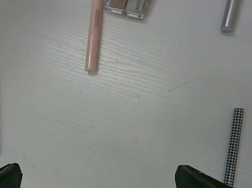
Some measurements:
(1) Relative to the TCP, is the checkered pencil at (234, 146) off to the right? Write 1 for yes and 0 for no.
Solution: 1
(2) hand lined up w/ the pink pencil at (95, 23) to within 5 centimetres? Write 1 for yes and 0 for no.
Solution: 1
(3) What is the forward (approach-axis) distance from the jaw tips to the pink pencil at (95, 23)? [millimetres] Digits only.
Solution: 225
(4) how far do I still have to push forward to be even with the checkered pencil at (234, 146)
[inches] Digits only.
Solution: 3.3
